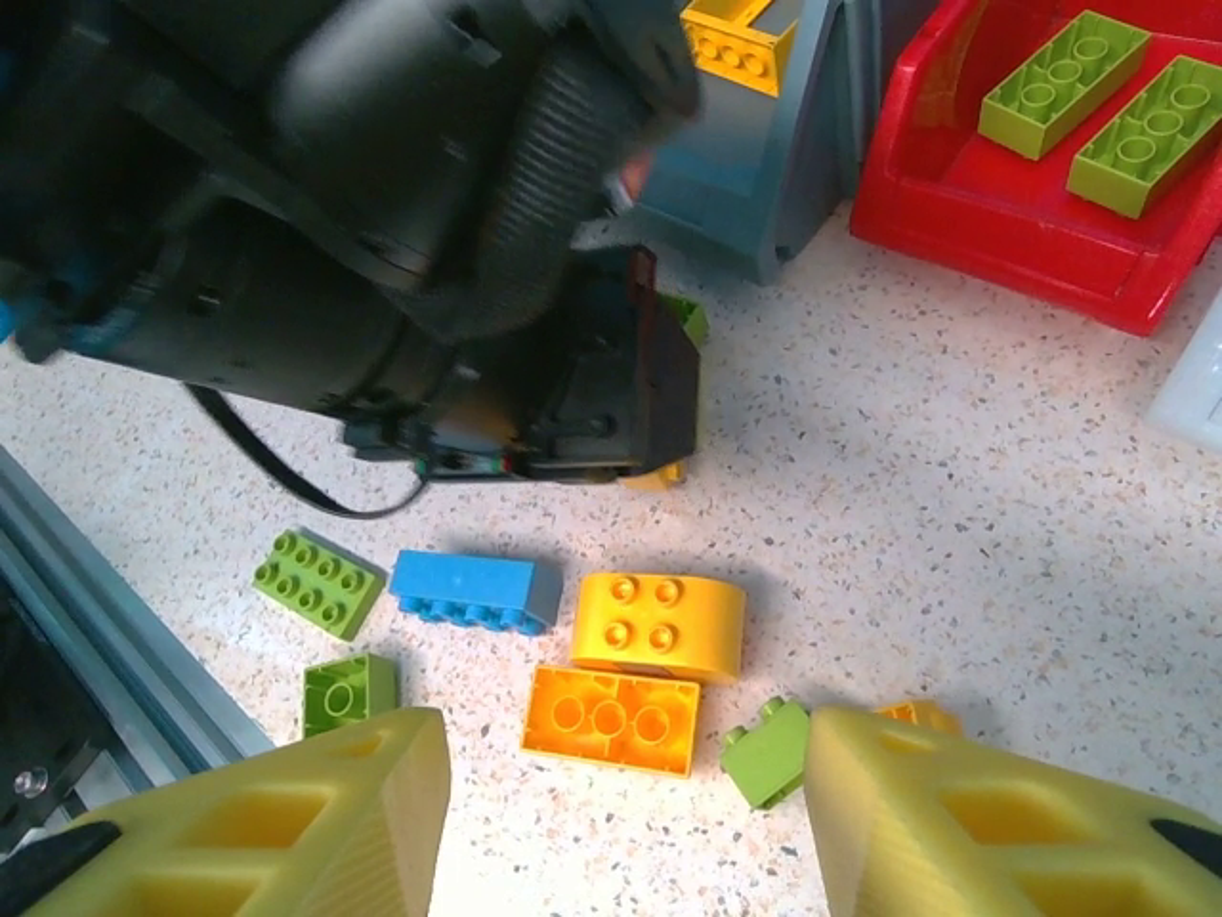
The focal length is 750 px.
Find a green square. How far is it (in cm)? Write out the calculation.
Location: (354, 688)
Endpoints: (303, 704), (396, 681)
Apparent size = sqrt((396 - 303)^2 + (704 - 681)^2) = 96 px
Real size ≈ 3.8 cm
Depth = focal length * real size / apparent size = 750 * 3.8 / 96 = 29.7 cm
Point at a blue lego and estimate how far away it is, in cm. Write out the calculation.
Location: (489, 593)
Endpoints: (392, 581), (559, 602)
Apparent size = sqrt((559 - 392)^2 + (602 - 581)^2) = 168 px
Real size ≈ 6.9 cm
Depth = focal length * real size / apparent size = 750 * 6.9 / 168 = 30.8 cm
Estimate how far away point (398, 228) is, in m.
0.115
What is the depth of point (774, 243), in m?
0.305
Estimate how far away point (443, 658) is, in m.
0.321
